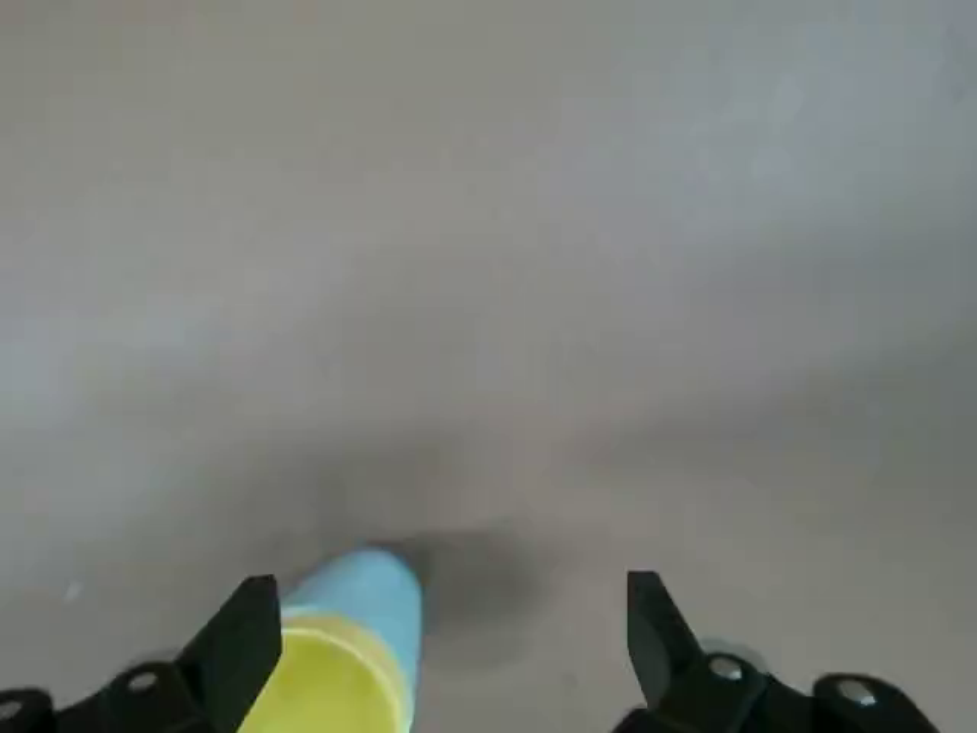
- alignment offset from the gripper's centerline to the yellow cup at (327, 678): 5 cm left, then 7 cm down.
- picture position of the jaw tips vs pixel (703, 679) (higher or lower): Higher.
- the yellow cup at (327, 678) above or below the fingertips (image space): Below.
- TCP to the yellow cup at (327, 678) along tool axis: 5 cm.
